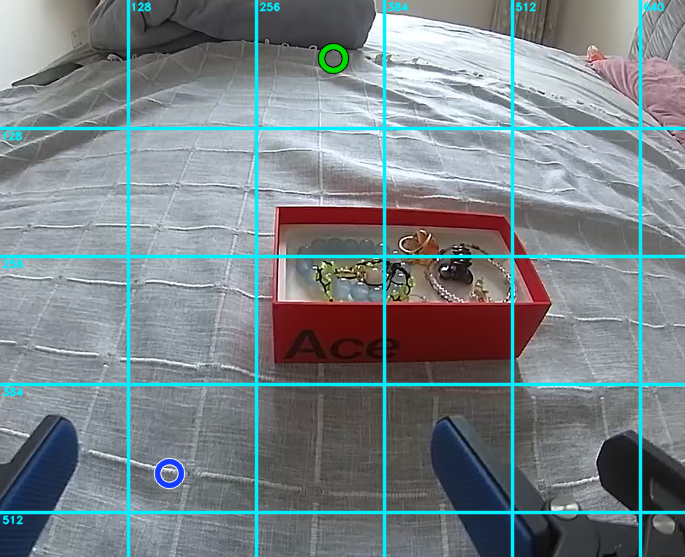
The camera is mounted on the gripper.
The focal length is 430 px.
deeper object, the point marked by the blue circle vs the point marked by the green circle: the point marked by the green circle
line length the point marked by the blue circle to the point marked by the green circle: 76 centimetres
